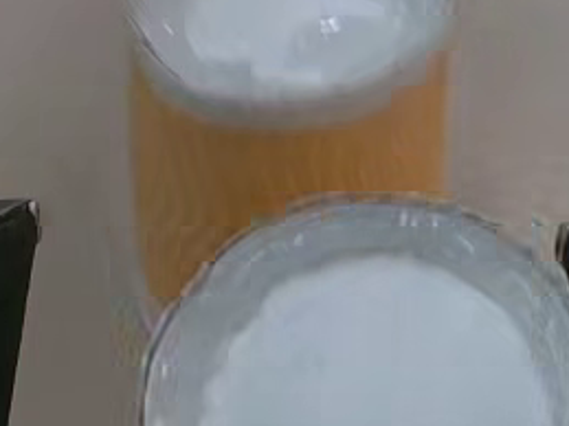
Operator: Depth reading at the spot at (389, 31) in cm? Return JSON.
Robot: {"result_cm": 14}
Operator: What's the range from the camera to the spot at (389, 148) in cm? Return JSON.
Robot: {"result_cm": 14}
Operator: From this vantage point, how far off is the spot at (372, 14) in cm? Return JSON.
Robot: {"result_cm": 14}
